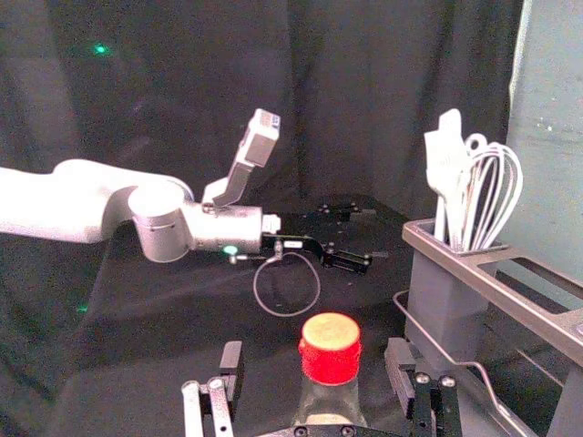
<question>does the camera sit more than 30 cm from the red cap</question>
<answer>no</answer>
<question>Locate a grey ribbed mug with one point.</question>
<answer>I can't answer that: there isn't a grey ribbed mug in the photo.</answer>
<question>What depth does the camera see the spot at 205,218 at?</question>
<answer>41.3 cm</answer>
